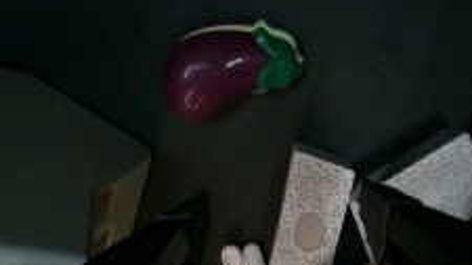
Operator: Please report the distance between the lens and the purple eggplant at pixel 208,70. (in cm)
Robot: 17.4 centimetres
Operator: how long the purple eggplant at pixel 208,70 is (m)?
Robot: 0.074 metres
